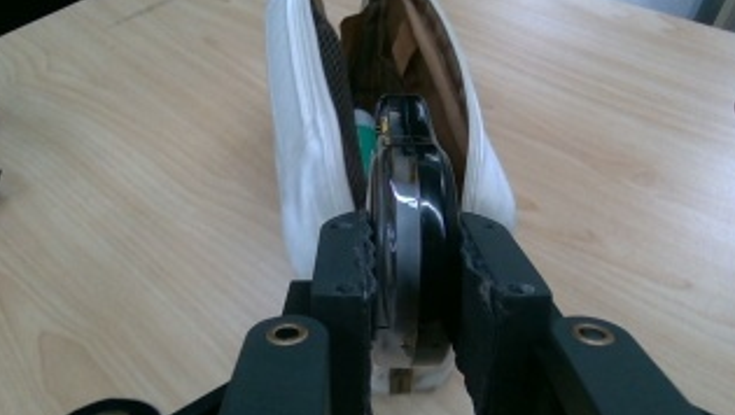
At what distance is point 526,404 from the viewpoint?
78 millimetres

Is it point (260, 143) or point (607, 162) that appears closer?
point (607, 162)

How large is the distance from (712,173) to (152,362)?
0.320m

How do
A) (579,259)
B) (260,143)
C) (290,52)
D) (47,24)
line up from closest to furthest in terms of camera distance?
(290,52) < (579,259) < (260,143) < (47,24)

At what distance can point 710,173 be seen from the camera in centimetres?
29.2

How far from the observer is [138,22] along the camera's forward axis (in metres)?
0.457

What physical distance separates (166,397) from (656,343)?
22.2 cm

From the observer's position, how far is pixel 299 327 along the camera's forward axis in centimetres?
7.1

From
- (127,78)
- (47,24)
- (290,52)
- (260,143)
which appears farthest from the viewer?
(47,24)

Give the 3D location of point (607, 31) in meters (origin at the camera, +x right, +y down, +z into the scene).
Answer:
(0.187, -0.137, 0.396)

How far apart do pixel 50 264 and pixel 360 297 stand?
27.0cm

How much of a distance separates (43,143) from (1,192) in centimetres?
4.7

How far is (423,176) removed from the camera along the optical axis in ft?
0.313

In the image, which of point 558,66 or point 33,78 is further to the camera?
point 33,78

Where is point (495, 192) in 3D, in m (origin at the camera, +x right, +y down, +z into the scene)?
(0.040, -0.005, 0.159)

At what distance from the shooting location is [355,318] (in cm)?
7.5

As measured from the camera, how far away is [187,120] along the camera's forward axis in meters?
0.358

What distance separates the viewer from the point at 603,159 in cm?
30.6

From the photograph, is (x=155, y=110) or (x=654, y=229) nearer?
(x=654, y=229)

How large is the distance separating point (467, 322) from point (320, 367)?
3.3 cm

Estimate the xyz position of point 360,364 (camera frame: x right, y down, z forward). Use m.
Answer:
(-0.001, 0.024, 0.077)

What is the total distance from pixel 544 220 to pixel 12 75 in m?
0.423

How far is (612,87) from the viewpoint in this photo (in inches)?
13.82
